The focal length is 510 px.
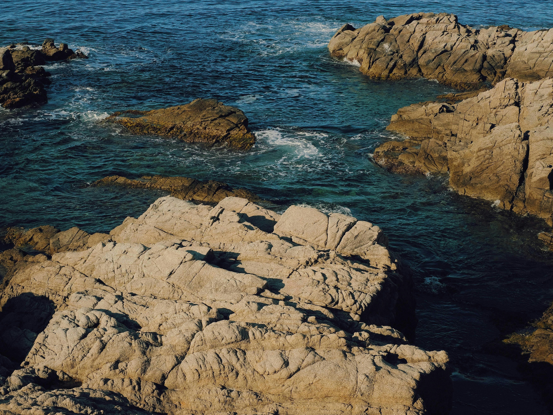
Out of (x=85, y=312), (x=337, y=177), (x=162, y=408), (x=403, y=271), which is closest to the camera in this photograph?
(x=162, y=408)

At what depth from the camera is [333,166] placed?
39117mm

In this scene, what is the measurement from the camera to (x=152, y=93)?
167 ft

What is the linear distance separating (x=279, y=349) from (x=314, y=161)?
26517 millimetres

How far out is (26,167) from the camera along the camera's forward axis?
37189 millimetres

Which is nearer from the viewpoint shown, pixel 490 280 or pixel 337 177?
pixel 490 280

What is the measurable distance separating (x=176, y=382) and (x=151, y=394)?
73cm

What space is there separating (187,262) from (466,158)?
2407 cm

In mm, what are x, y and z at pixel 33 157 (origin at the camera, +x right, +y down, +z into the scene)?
(-18736, -3845, 38684)

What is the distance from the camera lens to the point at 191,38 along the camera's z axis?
69.9 meters

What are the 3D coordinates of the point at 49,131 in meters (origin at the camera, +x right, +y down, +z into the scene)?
(-19.53, -6.56, 43.26)

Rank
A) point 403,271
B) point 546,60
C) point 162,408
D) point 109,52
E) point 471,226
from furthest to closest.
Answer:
1. point 109,52
2. point 546,60
3. point 471,226
4. point 403,271
5. point 162,408

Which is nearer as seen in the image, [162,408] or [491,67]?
[162,408]

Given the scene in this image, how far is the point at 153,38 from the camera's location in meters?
68.9

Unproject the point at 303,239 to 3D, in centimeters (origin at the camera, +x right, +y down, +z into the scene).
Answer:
(112, 133, 2089)

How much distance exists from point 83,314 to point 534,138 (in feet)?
94.5

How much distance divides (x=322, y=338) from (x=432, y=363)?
3.20m

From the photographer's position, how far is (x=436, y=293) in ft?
84.1

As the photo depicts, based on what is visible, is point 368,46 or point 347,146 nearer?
point 347,146

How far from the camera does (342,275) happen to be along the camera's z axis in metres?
18.2

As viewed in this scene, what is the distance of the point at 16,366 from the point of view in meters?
16.8

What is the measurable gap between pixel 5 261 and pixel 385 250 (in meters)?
19.2

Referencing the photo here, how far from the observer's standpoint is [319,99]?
5297 cm
